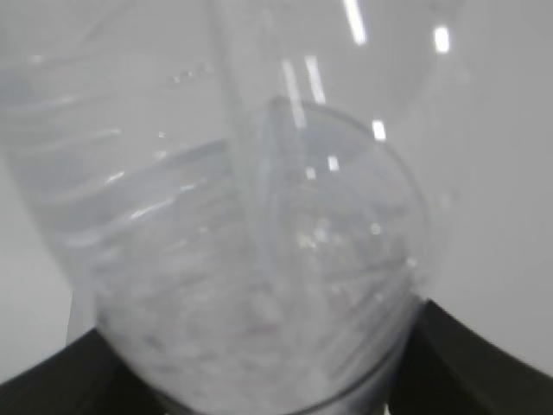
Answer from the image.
Give the depth of the spot at (478, 157) relative to the camera.
(A) 4 inches
(B) 20 inches
(C) 11 inches
(D) 7 inches
(C) 11 inches
how far between the spot at (482, 250) and the spot at (521, 315)
(A) 1 inch
(B) 2 inches
(B) 2 inches
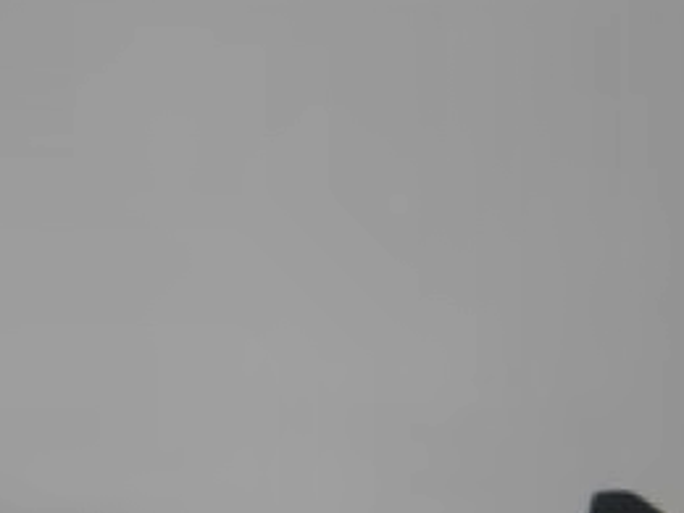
Give the depth of the spot at (411, 411) relative to the camera.
(A) 22 inches
(B) 5 inches
(C) 3 inches
(D) 11 inches
(A) 22 inches
how far between the spot at (459, 382) and the spot at (411, 411)
1 inch
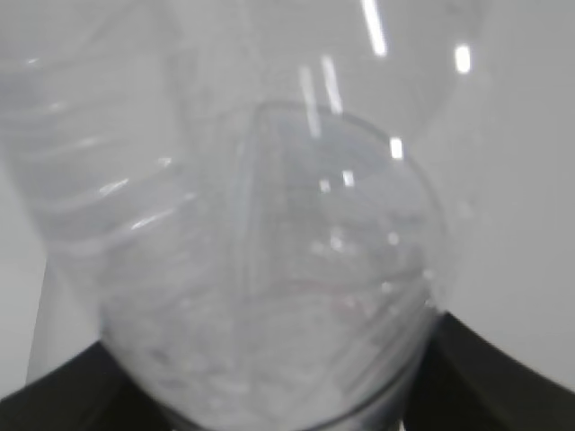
Give the depth of the spot at (77, 310) relative to the camera.
(A) 4 inches
(B) 8 inches
(C) 2 inches
(D) 17 inches
(D) 17 inches
how far between the spot at (559, 190) and the spot at (508, 92)
(A) 8 inches
(B) 3 inches
(C) 5 inches
(B) 3 inches
